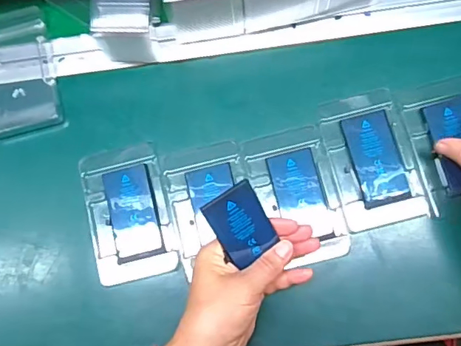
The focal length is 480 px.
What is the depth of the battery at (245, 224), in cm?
38.7
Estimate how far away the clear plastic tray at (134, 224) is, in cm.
46.9
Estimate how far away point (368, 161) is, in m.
0.46
